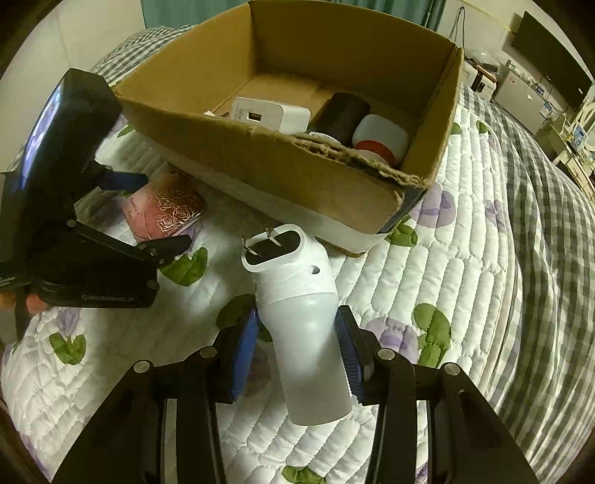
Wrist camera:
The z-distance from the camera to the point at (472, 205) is 15 centimetres.
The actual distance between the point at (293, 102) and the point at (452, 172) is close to 17 centimetres.
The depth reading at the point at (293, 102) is 21 centimetres.
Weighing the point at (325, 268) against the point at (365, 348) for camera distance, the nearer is the point at (365, 348).
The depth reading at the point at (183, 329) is 14 centimetres.
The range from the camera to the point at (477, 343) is 11 centimetres.
